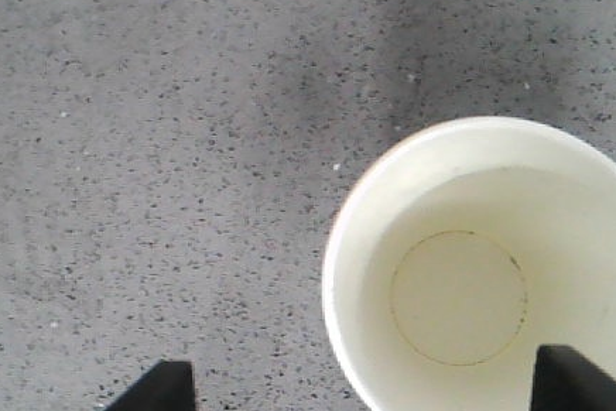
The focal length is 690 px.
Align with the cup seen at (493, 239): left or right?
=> right
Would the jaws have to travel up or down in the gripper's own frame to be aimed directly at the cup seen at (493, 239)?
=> down
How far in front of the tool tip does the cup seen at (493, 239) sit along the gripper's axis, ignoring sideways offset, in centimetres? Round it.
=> 18
